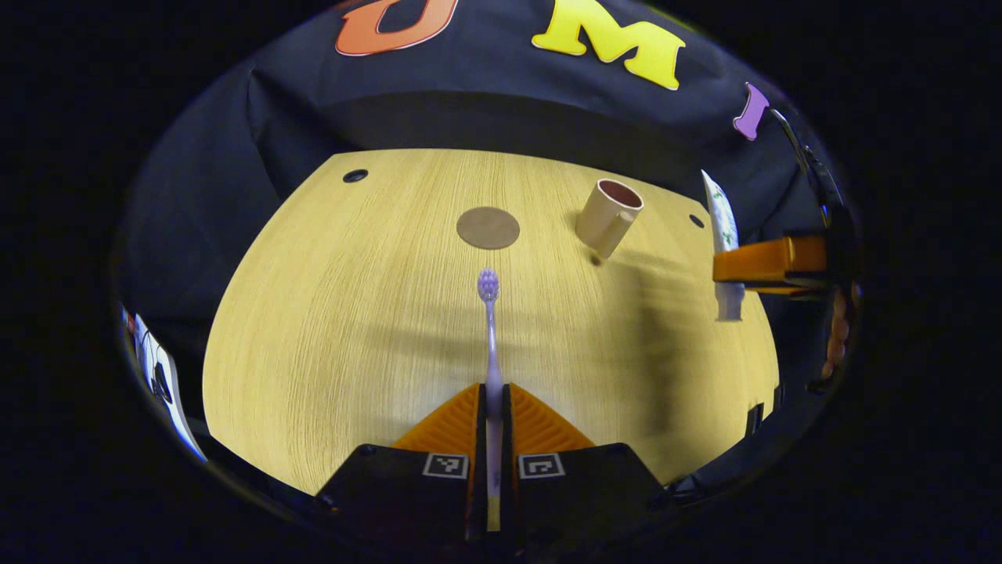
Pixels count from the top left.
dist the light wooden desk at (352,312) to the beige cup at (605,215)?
Just about 34.0 centimetres.

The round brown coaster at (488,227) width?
About 9.0 centimetres.

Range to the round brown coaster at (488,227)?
34.7 centimetres or so.

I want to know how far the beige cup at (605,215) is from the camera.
I'd estimate 29.7 centimetres.

